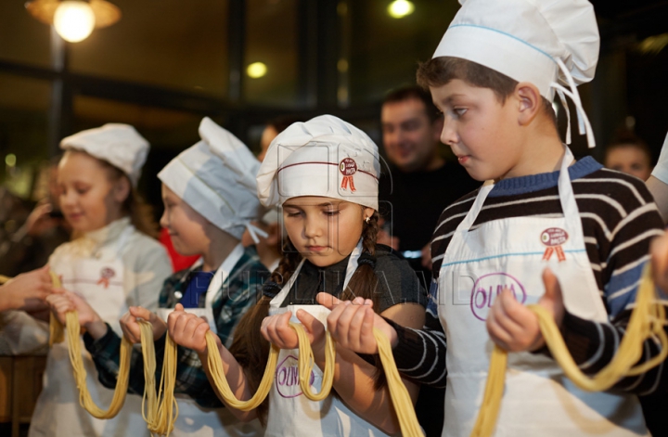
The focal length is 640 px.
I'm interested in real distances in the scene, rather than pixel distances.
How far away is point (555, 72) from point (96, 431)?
1.81 metres

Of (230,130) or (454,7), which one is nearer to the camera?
(454,7)

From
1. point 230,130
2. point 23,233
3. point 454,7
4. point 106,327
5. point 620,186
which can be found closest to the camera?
point 620,186

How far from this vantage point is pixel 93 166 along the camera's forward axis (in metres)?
2.47

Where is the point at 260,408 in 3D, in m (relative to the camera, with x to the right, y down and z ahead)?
(-0.19, 0.50, 1.70)

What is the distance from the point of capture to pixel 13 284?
2031 millimetres

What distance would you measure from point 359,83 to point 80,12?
1778mm

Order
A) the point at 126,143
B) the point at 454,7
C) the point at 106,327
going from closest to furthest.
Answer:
the point at 106,327 → the point at 126,143 → the point at 454,7

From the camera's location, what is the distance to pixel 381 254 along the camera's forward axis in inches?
63.7

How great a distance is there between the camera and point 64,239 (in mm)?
2938

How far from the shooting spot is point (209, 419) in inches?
73.5

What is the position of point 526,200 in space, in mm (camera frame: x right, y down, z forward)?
(385, -35, 1286)

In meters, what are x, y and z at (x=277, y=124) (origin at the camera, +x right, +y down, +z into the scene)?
(-0.24, -0.39, 2.71)

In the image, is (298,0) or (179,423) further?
(298,0)

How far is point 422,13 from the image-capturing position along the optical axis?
154 inches

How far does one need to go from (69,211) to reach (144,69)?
1.93 m

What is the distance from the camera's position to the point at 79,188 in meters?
2.45

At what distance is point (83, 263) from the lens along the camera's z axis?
236cm

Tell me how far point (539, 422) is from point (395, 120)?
1.78 meters

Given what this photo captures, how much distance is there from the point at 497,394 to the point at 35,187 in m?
3.29

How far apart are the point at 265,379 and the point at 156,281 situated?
100cm

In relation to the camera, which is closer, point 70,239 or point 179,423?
point 179,423

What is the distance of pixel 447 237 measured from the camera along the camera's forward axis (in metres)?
1.46
